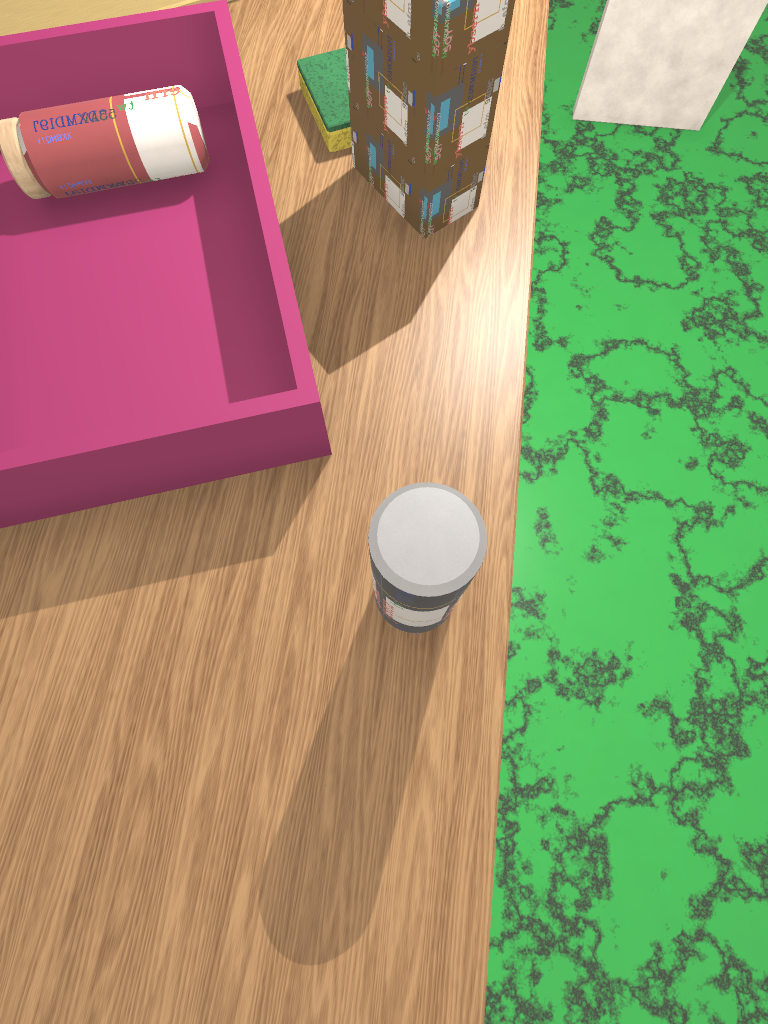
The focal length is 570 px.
Q1. What margin of depth does the spot at (538, 572) have over the spot at (88, 369)? Measure in cm.
A1. about 72.6 cm

Q2. What's the depth of the jar at (104, 143) in this frame? Measure in cm.
A2. about 44.1 cm

Q3. How far does the can at (424, 554) lie from the point of view of this shot? Measure in cm.
A3. about 24.7 cm

